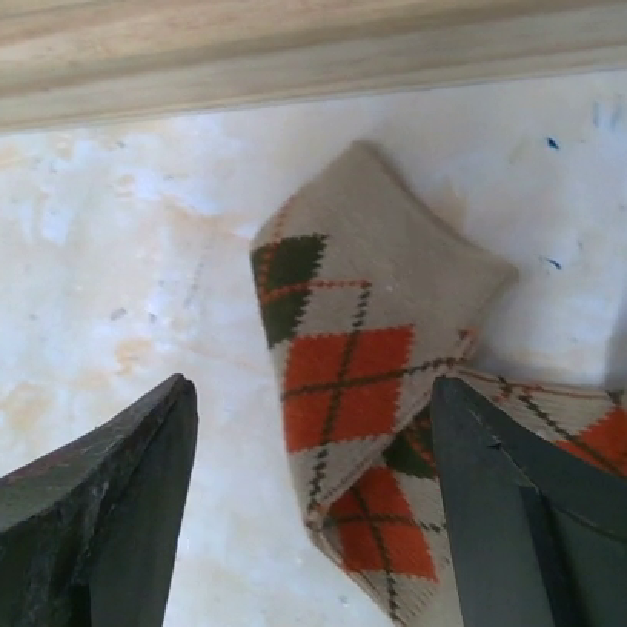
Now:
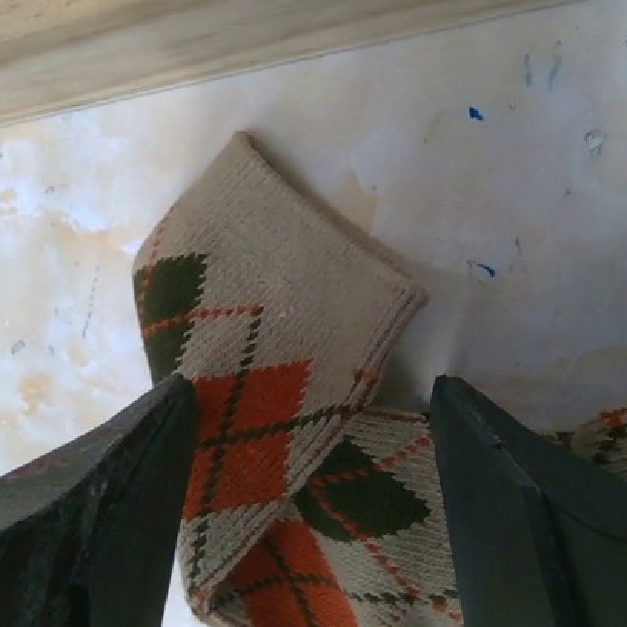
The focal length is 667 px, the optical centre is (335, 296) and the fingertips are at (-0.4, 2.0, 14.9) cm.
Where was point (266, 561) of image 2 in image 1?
[352, 500]
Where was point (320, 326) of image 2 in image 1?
[423, 299]
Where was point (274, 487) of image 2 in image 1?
[385, 423]
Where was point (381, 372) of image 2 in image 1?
[480, 334]
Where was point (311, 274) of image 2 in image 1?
[414, 258]
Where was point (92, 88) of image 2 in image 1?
[227, 95]
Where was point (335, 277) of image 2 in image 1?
[435, 261]
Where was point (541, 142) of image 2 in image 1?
[603, 168]
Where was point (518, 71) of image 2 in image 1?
[588, 114]
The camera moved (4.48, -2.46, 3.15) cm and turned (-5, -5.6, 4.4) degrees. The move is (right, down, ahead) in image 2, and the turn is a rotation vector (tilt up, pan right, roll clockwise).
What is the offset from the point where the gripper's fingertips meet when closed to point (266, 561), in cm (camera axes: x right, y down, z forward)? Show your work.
In image 1: (352, 500)
Lens distortion: small
Corrected for the turn = (352, 500) rotated by (5, 5.6, -4.4) degrees = (430, 435)
Disparity in x = 430 - 266 = 164 px
Pixels from centre = 430 - 335 = 95 px
Depth = (focal length × move right - pixels from centre × move ahead) / disparity = (667 × 4.48 - 95 × 3.15) / 164 = (2988.16 - 299.25) / 164 = 2688.91 / 164 = 16.4 cm
Right of the camera = (x - centre x) × depth / focal length = (266 - 335) × 16.4 / 667 = -1.7 cm
Down from the camera = (y - centre y) × depth / focal length = (561 - 296) × 16.4 / 667 = 6.5 cm
From the fingertips = (right, down, depth) - fingertips = (-1.7, 6.5, 16.4) - (-0.4, 2.0, 14.9) = (-1.3, 4.5, 1.5) cm
Between the fingers? no
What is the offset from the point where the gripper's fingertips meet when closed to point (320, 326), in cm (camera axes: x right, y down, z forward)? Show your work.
In image 1: (423, 299)
Lens distortion: small
Corrected for the turn = (423, 299) rotated by (5, 5.6, -4.4) degrees = (489, 231)
Disparity in x = 489 - 320 = 169 px
Pixels from centre = 489 - 335 = 154 px
Depth = (focal length × move right - pixels from centre × move ahead) / disparity = (667 × 4.48 - 154 × 3.15) / 169 = (2988.16 - 485.1) / 169 = 2503.06 / 169 = 14.8 cm
Right of the camera = (x - centre x) × depth / focal length = (320 - 335) × 14.8 / 667 = -0.3 cm
Down from the camera = (y - centre y) × depth / focal length = (326 - 296) × 14.8 / 667 = 0.7 cm
From the fingertips = (right, down, depth) - fingertips = (-0.3, 0.7, 14.8) - (-0.4, 2.0, 14.9) = (0.1, -1.3, -0.1) cm
Between the fingers? maybe
